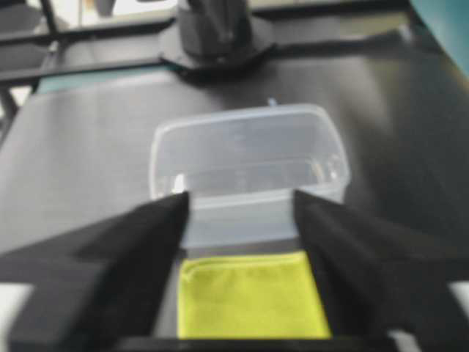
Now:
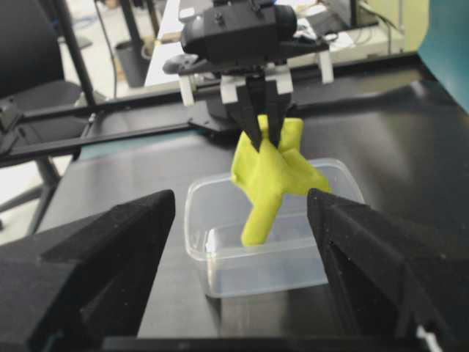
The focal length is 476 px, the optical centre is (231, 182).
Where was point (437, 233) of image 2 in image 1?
on the gripper
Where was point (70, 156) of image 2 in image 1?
[29, 87]
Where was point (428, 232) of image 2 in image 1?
on the gripper
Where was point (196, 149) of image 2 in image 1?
[166, 87]
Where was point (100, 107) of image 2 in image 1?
[63, 36]
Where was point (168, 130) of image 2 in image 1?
[137, 65]
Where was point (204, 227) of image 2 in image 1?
[171, 172]
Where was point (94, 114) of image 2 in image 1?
[55, 43]
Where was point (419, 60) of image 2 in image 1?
[408, 2]
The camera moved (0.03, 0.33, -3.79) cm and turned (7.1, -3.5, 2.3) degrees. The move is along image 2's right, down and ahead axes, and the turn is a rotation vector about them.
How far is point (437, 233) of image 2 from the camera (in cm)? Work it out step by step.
Match in image 1: it moves with the camera, so can't triangulate
Depth by eye ≈ 9.9 cm
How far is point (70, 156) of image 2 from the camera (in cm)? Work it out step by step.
Match in image 1: (29, 87)
Lens distortion: small
With the camera's turn undone = (29, 87) rotated by (-7.1, 3.5, -2.3) degrees = (63, 156)
Disparity in x = 63 − 70 = -7 px, too small to triangulate
Depth by eye ≈ 81.0 cm
